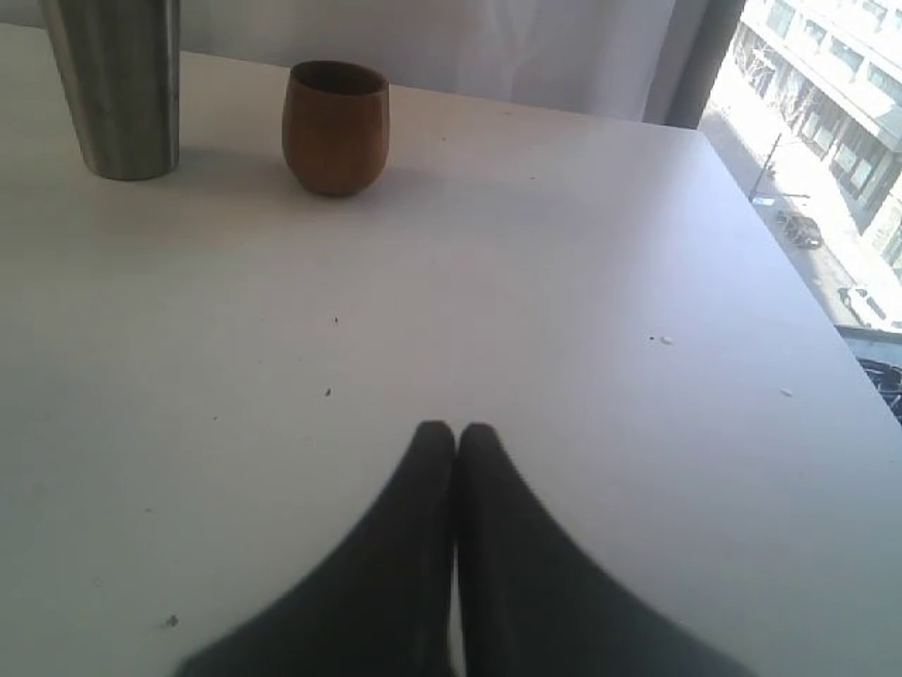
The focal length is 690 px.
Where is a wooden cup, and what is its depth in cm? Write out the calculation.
Pixel: (336, 127)
Opposite edges: (336, 61), (336, 196)
Span in pixels = 196 - 61 = 135 px
True span: about 9.7 cm
Depth = focal length * true span / span in pixels = 690 * 9.7 / 135 = 49.6 cm
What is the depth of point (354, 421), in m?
0.33
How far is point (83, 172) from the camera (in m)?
0.48
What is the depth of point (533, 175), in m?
0.58
